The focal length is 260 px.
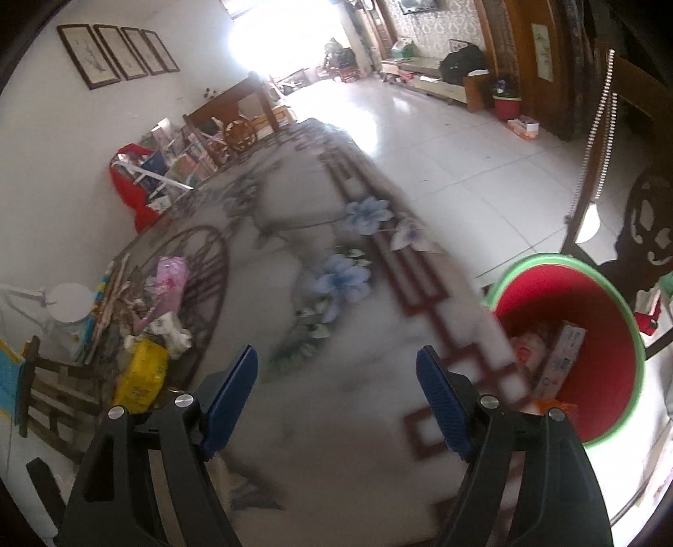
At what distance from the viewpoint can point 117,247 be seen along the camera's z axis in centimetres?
79.2

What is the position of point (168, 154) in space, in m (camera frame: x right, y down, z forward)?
(-0.972, -0.748, 1.119)

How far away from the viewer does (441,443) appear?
14.5 cm

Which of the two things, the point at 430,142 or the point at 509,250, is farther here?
the point at 430,142

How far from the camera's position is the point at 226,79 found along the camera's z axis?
2.459m

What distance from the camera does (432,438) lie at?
14.9 cm

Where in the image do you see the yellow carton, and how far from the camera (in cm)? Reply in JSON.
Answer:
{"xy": [140, 374], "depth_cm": 20.2}

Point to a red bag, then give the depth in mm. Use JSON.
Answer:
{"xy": [132, 188], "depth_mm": 872}

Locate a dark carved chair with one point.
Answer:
[648, 235]

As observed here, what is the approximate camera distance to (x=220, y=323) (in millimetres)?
290

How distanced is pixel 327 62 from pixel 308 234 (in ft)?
17.049

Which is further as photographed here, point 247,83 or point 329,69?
point 329,69

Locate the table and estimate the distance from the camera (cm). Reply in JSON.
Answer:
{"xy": [336, 420], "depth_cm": 18.3}

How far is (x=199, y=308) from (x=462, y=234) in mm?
1185

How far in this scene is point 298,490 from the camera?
0.157m

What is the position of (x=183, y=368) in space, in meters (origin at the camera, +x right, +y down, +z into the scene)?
(-0.194, 0.107, 0.273)

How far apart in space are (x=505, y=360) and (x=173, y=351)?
34.1 cm

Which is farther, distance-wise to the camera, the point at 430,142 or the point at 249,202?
the point at 430,142

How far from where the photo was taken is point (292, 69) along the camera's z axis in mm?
3678

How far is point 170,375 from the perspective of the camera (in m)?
0.275

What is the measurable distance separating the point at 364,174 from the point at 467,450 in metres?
0.355
